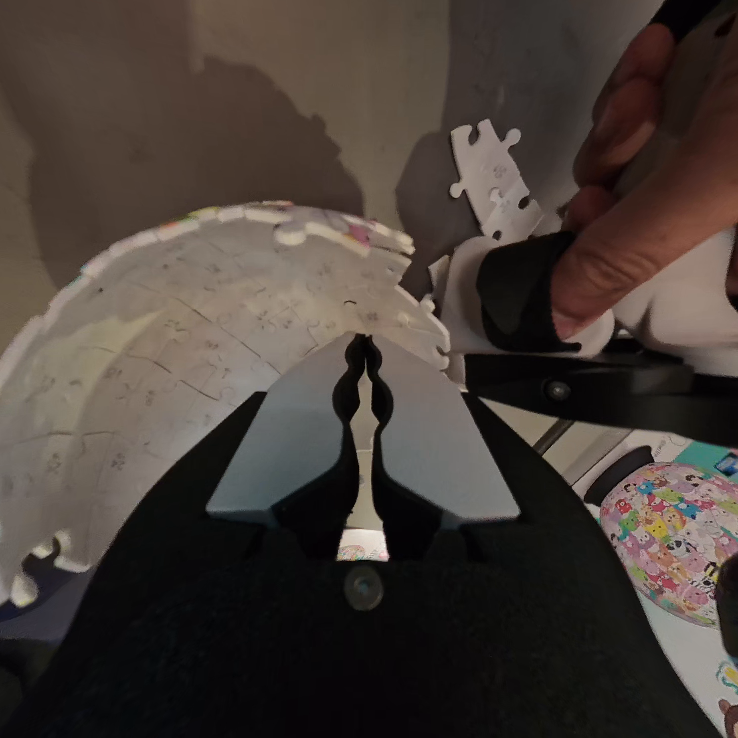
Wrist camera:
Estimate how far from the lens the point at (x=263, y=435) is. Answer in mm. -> Approximately 80 millimeters
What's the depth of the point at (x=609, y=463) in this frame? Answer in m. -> Approximately 0.327 meters
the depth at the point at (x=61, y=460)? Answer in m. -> Approximately 0.084 meters
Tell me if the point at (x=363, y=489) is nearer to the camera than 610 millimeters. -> Yes
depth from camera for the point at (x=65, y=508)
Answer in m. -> Approximately 0.086 meters
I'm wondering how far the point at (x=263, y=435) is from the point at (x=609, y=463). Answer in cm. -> Approximately 37.2 centimeters
